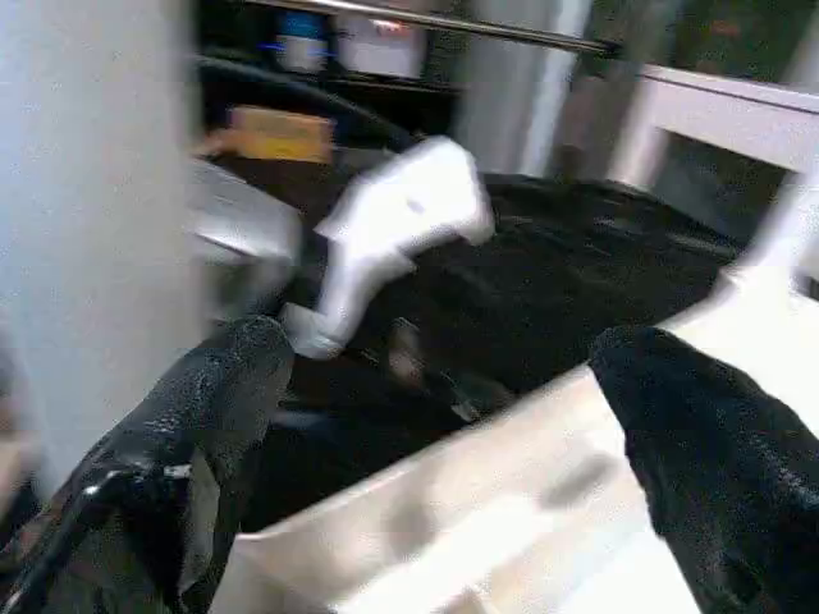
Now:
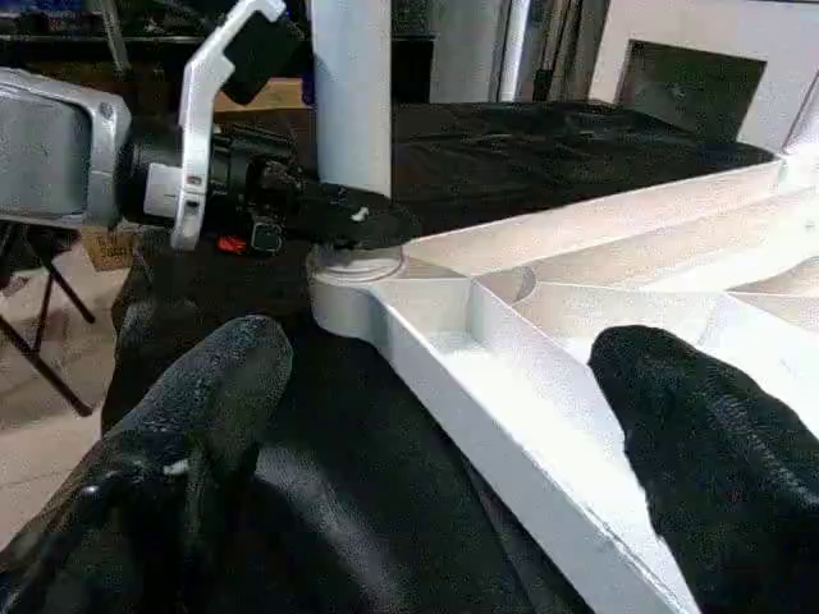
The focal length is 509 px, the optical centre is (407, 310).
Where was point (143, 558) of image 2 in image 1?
on the gripper
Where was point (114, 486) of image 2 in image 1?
on the gripper
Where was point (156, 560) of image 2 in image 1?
on the gripper
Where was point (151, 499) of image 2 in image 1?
on the gripper
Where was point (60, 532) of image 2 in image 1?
on the gripper
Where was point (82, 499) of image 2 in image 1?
on the gripper
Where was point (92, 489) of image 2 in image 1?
on the gripper
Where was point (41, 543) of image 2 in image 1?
on the gripper
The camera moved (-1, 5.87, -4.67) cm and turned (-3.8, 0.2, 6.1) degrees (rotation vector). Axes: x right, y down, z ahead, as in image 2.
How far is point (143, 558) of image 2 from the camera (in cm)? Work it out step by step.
In image 1: it moves with the camera, so can't triangulate
Estimated depth ≈ 6.2 cm
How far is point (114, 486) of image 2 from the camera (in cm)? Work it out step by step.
In image 1: it moves with the camera, so can't triangulate
Estimated depth ≈ 6.0 cm
